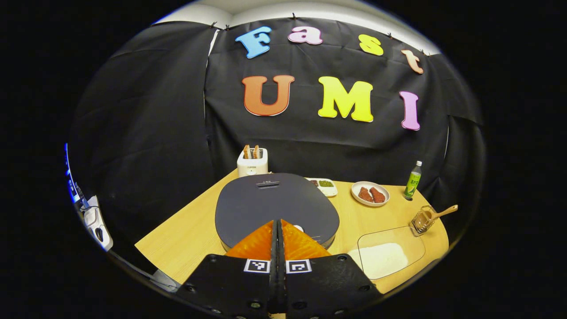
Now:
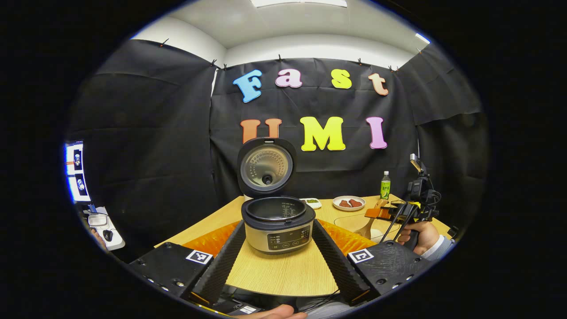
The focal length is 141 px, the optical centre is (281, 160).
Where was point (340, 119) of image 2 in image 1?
[369, 86]
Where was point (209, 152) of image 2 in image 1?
[205, 116]
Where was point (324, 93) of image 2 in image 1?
[350, 55]
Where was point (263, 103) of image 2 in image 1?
[272, 59]
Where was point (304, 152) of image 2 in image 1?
[321, 118]
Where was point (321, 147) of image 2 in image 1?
[344, 114]
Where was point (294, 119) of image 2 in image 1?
[311, 78]
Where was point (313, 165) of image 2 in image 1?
[331, 136]
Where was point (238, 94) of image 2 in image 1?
[242, 50]
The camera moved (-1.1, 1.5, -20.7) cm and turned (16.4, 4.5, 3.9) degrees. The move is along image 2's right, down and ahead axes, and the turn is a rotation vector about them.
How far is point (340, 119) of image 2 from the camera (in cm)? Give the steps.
In image 1: (369, 86)
Lens distortion: too large to triangulate
Depth by eye ≈ 96.4 cm
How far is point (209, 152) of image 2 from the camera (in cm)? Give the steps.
In image 1: (205, 116)
Lens distortion: too large to triangulate
Depth by eye ≈ 101.4 cm
